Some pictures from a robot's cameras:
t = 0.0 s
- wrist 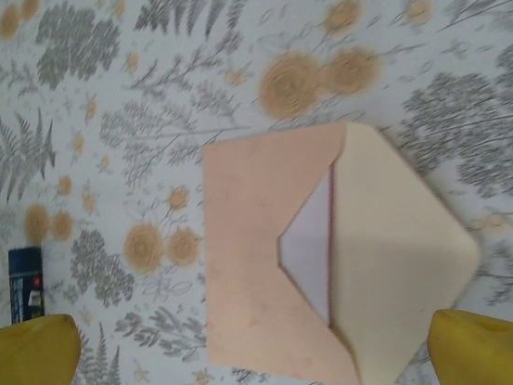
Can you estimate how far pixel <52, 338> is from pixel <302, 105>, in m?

0.20 m.

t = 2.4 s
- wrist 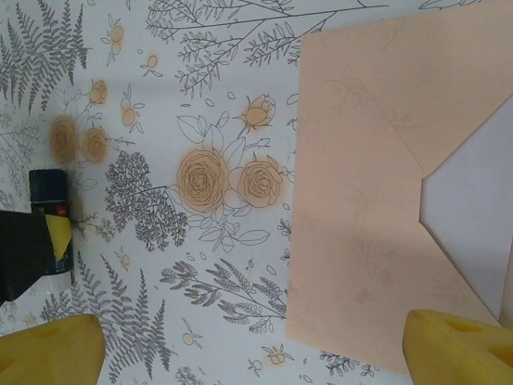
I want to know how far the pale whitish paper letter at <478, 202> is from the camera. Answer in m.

0.15 m.

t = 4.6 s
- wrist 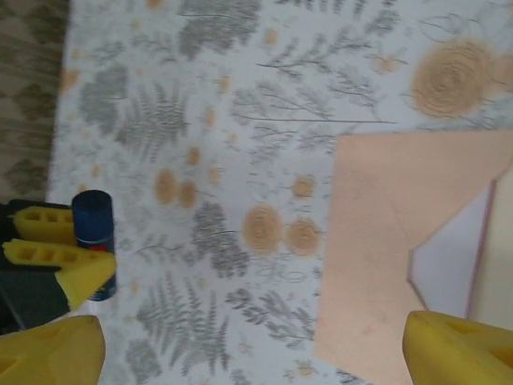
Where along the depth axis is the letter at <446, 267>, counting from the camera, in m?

0.21 m.

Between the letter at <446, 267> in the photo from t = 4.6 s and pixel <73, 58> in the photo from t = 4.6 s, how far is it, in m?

0.63 m.

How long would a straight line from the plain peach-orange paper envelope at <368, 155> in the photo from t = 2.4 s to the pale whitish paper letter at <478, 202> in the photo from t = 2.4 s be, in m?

0.05 m.

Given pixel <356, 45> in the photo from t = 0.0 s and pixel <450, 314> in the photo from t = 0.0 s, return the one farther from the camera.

Pixel <356, 45> in the photo from t = 0.0 s.

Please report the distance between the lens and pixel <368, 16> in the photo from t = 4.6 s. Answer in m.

0.25 m.

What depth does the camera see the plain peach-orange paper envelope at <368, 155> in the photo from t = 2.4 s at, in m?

0.17 m.

